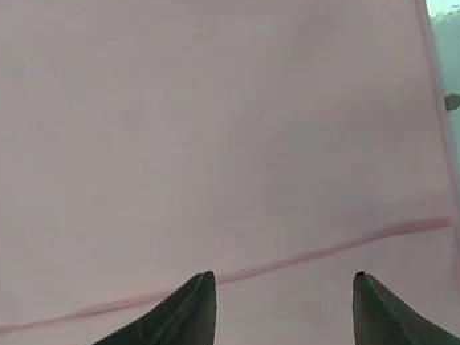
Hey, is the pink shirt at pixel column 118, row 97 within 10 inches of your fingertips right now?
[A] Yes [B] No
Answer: A
